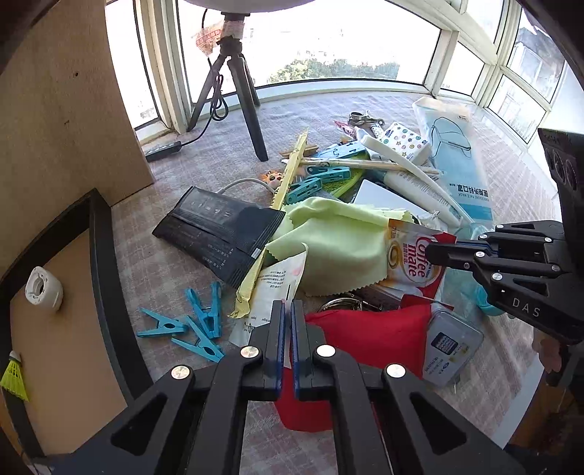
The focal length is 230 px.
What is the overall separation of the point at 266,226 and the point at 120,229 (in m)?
0.210

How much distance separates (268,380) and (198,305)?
0.141 m

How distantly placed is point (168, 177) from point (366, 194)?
0.887 feet

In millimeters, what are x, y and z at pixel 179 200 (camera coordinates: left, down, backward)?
(138, -60, -256)

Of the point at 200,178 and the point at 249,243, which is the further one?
the point at 200,178

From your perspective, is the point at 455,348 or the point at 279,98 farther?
the point at 279,98

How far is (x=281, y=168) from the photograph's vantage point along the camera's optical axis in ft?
0.971

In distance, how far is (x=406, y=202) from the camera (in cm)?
23.1

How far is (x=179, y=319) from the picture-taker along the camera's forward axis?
0.624 ft

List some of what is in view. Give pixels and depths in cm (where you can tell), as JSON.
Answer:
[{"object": "black foil packet", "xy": [219, 230], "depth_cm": 20.2}, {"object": "black-rimmed tray", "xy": [106, 278], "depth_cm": 17.5}, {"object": "white printed paper packet", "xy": [281, 278]}, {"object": "tape roll", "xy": [44, 289]}, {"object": "tripod", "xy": [241, 84], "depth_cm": 23.9}, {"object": "sachet", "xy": [409, 256], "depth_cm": 16.5}]

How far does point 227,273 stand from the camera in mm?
183

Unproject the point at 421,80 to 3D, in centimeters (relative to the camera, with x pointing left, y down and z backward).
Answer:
(-51.8, -65.2, -57.5)

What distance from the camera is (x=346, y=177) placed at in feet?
0.842

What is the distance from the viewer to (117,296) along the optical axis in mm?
183

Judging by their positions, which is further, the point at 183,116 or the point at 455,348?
the point at 183,116

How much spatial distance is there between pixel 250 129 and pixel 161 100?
0.191 meters

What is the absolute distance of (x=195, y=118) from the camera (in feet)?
1.063

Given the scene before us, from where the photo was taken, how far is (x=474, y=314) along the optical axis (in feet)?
0.663
